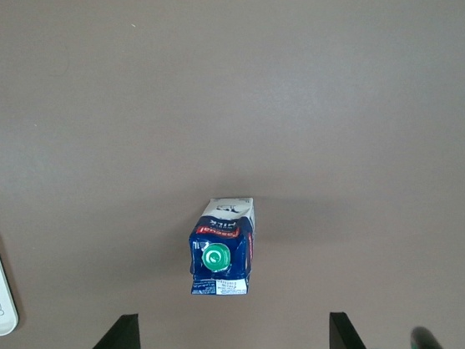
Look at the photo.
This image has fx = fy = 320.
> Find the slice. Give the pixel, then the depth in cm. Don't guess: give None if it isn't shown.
None
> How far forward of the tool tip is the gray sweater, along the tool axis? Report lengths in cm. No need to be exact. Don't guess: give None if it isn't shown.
None
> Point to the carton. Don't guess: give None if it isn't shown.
(223, 250)
